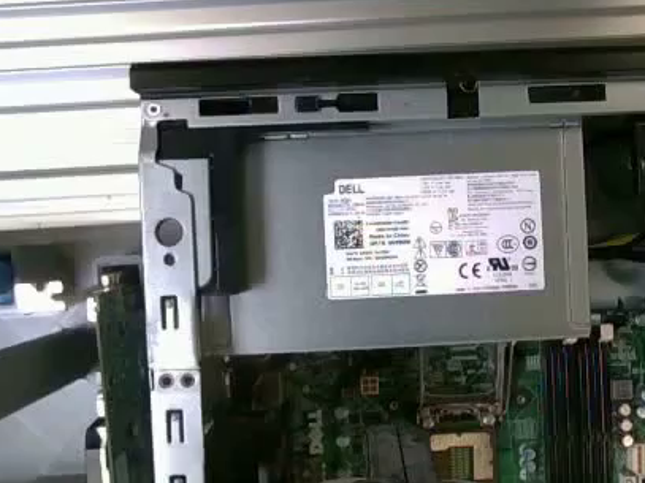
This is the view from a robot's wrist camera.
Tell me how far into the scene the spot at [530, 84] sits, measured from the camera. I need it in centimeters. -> The spot at [530, 84] lies at roughly 21.2 centimeters from the camera.
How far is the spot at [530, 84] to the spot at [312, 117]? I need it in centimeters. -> The actual distance between the spot at [530, 84] and the spot at [312, 117] is close to 7.5 centimeters.
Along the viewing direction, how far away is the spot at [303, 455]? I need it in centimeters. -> Relative to the camera, the spot at [303, 455] sits at a depth of 36.7 centimeters.
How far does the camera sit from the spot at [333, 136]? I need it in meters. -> The range from the camera to the spot at [333, 136] is 0.224 meters.
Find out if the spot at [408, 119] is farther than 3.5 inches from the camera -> yes
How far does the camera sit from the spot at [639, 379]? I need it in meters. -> In this image, the depth of the spot at [639, 379] is roughly 0.359 meters.
